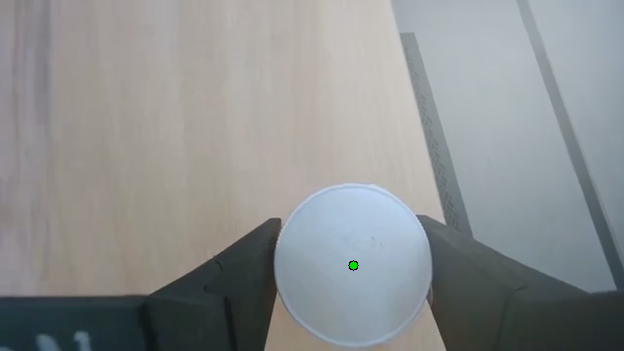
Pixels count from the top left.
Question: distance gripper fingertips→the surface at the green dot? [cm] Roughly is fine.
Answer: 2cm

